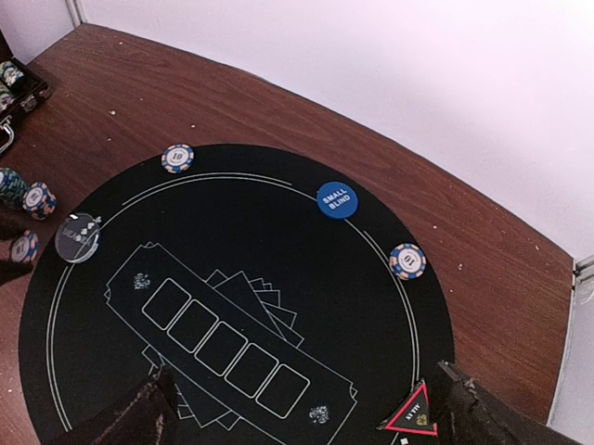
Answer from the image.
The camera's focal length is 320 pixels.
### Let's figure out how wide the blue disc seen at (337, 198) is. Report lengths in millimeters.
48 mm

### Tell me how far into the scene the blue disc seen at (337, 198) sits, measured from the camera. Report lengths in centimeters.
36.4 cm

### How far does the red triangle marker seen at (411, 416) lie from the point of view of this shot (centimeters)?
25.4 cm

